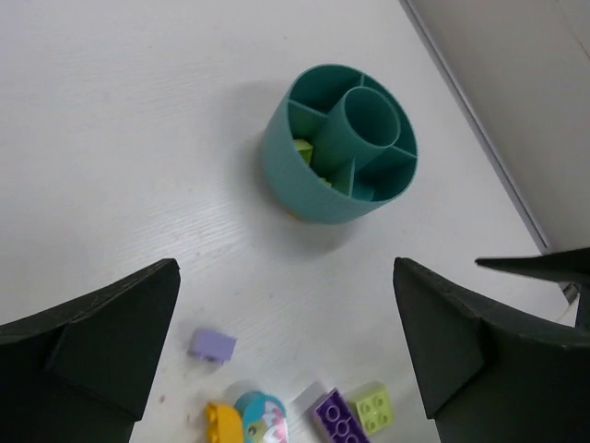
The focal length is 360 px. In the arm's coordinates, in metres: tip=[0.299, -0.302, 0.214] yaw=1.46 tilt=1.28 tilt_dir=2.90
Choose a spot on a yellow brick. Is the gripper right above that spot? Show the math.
Yellow brick: pixel (218, 420)
Where the gripper would land: (198, 319)
Error right in the image ≈ 0.018 m
Error up in the image ≈ -0.080 m
Image right, in the arm's axes = (cos(yaw), sin(yaw)) = (cos(1.46), sin(1.46)) = (0.111, 0.994)
Image up, in the arm's axes = (-sin(yaw), cos(yaw)) = (-0.994, 0.111)
Move = error right * image right + error up * image up = 0.018 * (0.111, 0.994) + (-0.080) * (-0.994, 0.111) = (0.082, 0.009) m
Target = tip + move = (0.299, -0.302) + (0.082, 0.009) = (0.381, -0.293) m
Length of the move = sqrt(0.082^2 + 0.009^2) = 0.082 m
Lined up (within 0.02 m)? 0.082 >= 0.02, so no
